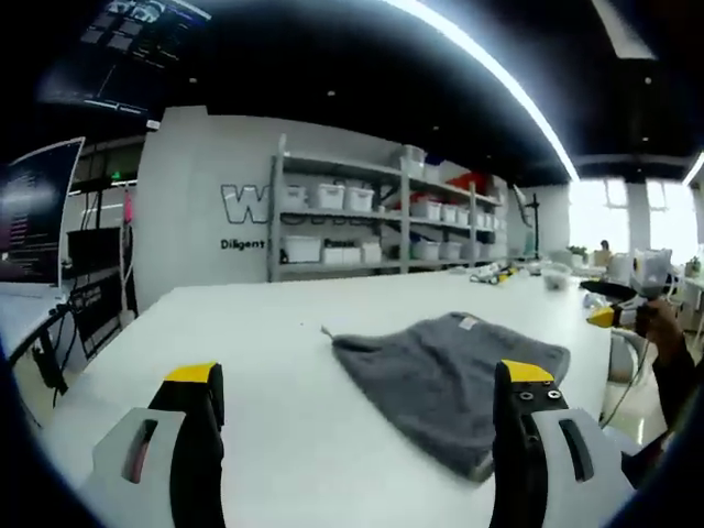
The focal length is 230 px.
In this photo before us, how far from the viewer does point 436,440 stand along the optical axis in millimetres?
177

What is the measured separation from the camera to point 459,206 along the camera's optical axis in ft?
13.593

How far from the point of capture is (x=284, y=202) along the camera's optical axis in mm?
2272

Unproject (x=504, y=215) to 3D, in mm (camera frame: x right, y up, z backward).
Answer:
(3374, 1080, -4447)

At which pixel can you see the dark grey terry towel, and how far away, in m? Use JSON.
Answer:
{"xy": [451, 370], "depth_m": 0.301}

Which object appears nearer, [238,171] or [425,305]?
[425,305]

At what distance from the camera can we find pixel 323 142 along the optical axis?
292.2 centimetres

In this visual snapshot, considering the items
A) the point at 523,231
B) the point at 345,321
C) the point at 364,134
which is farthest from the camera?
the point at 523,231

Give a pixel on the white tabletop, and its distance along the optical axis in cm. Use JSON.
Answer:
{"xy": [264, 341], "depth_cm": 42.6}

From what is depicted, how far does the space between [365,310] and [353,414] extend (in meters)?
0.430

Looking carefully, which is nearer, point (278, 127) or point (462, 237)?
point (278, 127)

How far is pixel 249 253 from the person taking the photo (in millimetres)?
2544

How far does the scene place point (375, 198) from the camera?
3323 millimetres

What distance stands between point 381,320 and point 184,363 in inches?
18.12

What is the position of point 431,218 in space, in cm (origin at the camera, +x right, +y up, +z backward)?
(107.1, 62.4, -313.0)

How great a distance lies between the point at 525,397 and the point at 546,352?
15.12 inches

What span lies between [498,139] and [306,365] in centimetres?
428.5

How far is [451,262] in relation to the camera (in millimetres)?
3364

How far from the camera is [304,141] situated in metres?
2.783
